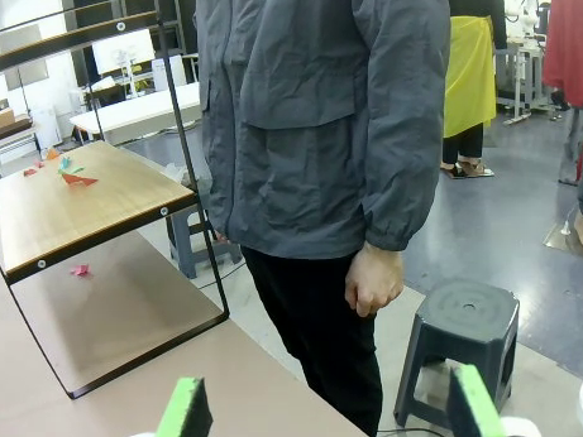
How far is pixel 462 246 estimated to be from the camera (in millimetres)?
2130

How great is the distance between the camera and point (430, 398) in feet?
4.236

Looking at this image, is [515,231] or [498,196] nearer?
[515,231]

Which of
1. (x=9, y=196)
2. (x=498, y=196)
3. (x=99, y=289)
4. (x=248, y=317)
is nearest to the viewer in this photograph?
(x=9, y=196)

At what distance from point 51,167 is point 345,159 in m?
0.456

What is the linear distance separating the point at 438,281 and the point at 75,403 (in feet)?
5.689

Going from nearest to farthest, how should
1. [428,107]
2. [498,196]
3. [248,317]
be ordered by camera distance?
[428,107] < [248,317] < [498,196]

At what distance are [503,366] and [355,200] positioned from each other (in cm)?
87.2

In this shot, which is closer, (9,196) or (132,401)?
(132,401)

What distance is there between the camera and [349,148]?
602mm

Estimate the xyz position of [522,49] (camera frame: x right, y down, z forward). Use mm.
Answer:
(2143, -1625, 3700)

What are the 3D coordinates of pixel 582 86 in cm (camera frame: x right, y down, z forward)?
(130.0, -62.3, 170.6)

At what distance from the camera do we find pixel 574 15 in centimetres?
162.3

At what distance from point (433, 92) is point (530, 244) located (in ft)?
6.173

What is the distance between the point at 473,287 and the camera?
4.008 ft

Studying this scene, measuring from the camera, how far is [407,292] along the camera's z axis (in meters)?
1.847

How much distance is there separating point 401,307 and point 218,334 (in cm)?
137.6

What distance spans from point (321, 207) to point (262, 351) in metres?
0.230

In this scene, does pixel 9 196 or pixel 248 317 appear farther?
pixel 248 317

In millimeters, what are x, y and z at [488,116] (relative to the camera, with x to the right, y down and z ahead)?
(1262, -674, 2705)

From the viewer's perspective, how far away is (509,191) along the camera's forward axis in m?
2.625

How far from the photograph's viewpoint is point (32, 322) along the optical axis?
559 mm

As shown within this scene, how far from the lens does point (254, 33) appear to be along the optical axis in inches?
22.76
